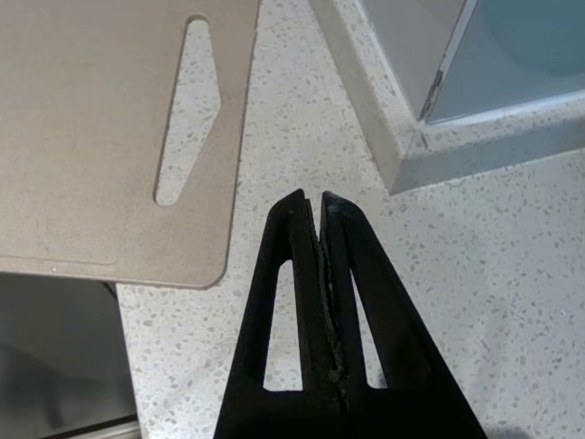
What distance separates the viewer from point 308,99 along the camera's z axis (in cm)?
47.6

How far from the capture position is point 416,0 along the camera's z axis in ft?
1.167

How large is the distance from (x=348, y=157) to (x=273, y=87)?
86 millimetres

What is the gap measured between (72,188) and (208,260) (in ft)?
0.379

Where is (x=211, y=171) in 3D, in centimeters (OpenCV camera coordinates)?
(-6.3, -3.7, 43.8)

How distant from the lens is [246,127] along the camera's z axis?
458 millimetres

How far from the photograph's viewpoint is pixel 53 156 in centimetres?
42.6

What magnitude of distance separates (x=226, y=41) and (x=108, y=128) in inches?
4.99

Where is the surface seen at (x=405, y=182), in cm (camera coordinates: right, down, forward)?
(8.4, -2.8, 44.4)

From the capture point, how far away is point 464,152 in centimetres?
42.7

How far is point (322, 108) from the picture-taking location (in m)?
0.474

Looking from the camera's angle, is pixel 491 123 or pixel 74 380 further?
pixel 74 380

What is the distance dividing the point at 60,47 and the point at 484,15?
0.334 meters

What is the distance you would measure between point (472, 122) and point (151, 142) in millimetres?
238

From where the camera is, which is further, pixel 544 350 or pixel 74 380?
pixel 74 380

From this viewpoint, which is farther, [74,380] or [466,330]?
[74,380]

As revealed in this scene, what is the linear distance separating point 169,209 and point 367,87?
17.4 centimetres

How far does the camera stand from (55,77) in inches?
17.93

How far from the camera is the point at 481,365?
0.408m

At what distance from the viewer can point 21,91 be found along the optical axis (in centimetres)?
44.6

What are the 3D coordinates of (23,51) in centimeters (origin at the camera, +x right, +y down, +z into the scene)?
(-22.2, -13.9, 46.1)
